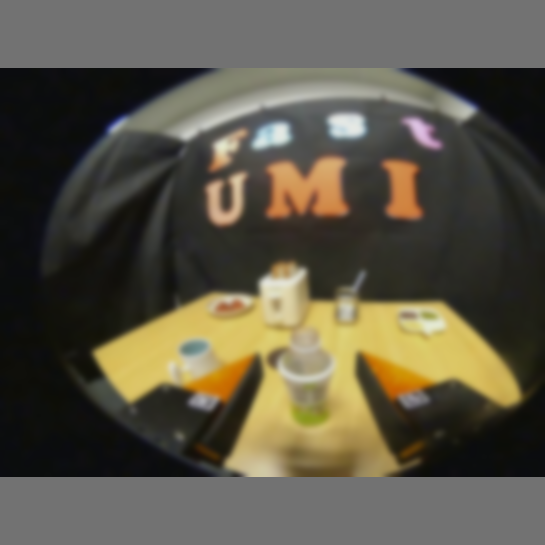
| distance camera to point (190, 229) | 102.8 centimeters |
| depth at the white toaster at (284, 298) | 52.0 centimeters |
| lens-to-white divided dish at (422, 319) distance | 41.7 centimeters |
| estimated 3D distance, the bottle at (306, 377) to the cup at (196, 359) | 24.3 centimeters |
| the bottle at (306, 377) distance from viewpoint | 15.0 centimeters |
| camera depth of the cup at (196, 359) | 29.9 centimeters |
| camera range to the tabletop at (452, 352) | 25.0 centimeters |
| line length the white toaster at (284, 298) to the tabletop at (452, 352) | 50.0 centimeters |
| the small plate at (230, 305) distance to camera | 71.9 centimeters |
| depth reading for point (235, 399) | 7.9 centimeters |
